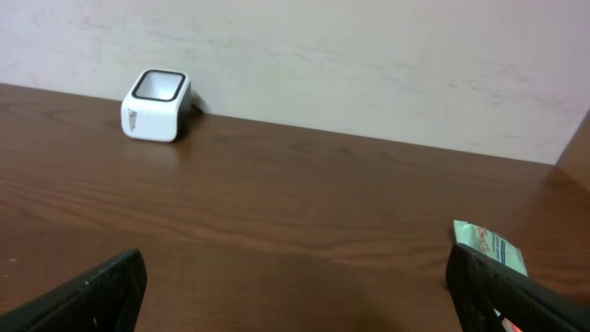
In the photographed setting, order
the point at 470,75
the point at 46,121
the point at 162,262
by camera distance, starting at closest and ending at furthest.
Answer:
the point at 162,262 → the point at 46,121 → the point at 470,75

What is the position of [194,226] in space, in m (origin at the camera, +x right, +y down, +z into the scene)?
(-0.111, 0.070, 0.340)

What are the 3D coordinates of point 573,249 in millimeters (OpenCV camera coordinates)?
(370, 111, 390)

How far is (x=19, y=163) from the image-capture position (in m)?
0.40

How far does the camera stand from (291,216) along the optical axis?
1.237 ft

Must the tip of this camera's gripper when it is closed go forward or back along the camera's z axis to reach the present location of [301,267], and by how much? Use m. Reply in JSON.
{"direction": "forward", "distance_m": 0.213}

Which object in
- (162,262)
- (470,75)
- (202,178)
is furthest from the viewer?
(470,75)

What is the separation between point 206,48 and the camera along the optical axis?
22.09 inches

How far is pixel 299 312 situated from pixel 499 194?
41.6cm

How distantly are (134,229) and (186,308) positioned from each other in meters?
0.12

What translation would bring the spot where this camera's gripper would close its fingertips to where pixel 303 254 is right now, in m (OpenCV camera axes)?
(0.013, 0.062, 0.229)

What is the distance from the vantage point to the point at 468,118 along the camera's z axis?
60.1 centimetres

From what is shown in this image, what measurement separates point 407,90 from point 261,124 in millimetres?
296

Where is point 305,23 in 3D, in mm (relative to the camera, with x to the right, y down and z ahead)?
(24, -252, 532)

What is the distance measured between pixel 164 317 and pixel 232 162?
257mm

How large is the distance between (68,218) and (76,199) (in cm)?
3.4

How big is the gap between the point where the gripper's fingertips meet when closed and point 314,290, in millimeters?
211

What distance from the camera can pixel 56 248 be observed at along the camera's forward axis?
290mm

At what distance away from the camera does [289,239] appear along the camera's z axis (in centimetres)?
34.1

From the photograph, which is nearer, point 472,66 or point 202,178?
point 202,178

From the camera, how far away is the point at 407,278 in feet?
1.02

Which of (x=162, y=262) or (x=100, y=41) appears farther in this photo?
(x=100, y=41)

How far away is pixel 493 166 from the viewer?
0.58 meters

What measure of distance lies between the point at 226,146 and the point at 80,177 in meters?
0.21

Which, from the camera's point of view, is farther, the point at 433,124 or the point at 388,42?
the point at 433,124

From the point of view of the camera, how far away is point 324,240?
34.7 cm

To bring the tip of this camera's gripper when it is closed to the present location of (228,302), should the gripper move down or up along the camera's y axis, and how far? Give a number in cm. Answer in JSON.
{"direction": "down", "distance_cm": 8.7}
